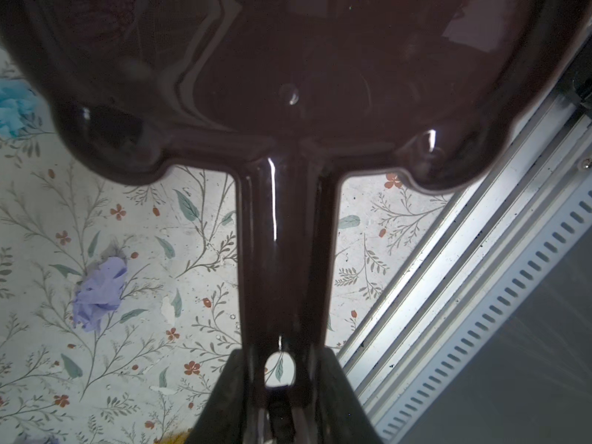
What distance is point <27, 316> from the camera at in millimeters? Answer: Close to 249 millimeters.
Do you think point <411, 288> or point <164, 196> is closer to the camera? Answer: The nearer one is point <164, 196>.
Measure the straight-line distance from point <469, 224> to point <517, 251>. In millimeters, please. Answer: Estimated: 59 millimeters.
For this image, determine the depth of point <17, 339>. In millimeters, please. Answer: Depth: 255 millimeters.
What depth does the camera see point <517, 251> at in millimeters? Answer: Close to 265 millimeters.
